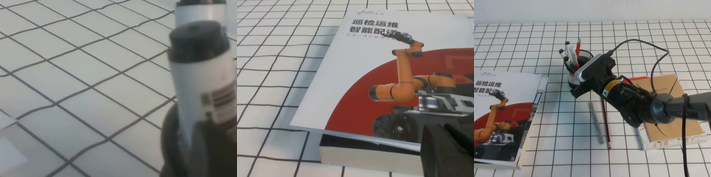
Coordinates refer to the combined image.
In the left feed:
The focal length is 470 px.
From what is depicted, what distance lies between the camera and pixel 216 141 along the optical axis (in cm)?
10.5

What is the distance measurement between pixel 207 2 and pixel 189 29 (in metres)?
0.029

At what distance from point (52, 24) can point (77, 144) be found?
171mm

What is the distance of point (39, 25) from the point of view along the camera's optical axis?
0.421m

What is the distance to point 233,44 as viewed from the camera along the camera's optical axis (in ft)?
1.609

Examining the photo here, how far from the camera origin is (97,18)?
46.2 centimetres

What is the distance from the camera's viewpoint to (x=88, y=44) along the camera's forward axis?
411 millimetres

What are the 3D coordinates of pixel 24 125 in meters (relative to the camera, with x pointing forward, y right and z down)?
(0.294, -0.059, 0.023)

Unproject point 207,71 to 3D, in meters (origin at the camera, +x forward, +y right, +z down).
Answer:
(0.114, 0.021, -0.004)

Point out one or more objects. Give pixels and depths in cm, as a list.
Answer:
- white markers (205, 82): 11.6 cm

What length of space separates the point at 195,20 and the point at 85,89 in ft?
0.690

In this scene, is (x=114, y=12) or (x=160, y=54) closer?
(x=160, y=54)

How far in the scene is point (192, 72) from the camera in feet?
0.378

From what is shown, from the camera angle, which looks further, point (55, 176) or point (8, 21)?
point (8, 21)

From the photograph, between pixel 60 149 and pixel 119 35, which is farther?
pixel 119 35

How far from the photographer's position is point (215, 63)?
114mm

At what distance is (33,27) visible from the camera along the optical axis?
41.5 centimetres

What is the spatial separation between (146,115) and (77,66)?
0.072 metres
